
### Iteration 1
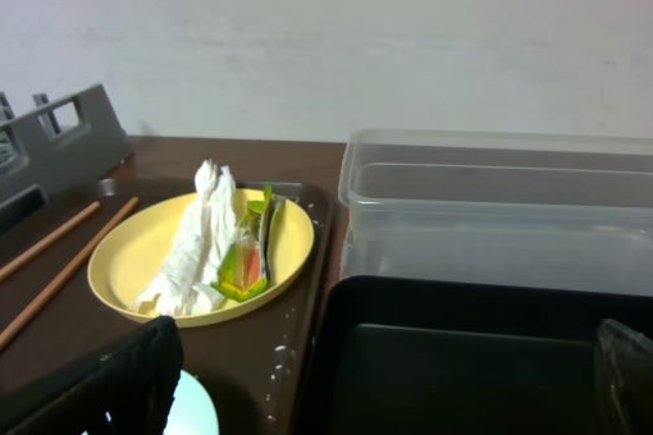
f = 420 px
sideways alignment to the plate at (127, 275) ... 21.4cm left

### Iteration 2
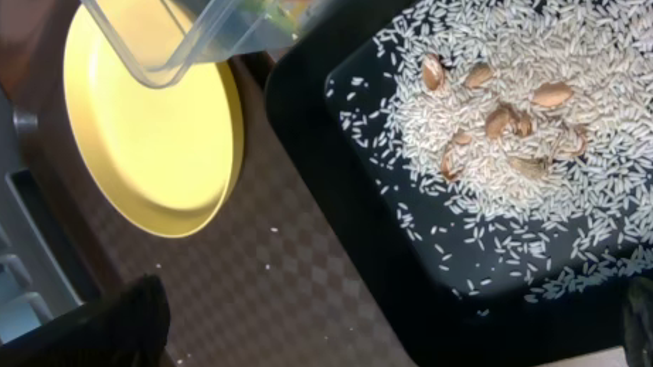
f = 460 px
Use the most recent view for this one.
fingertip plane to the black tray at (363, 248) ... 13.5cm
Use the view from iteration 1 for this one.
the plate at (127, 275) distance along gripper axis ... 21.7cm
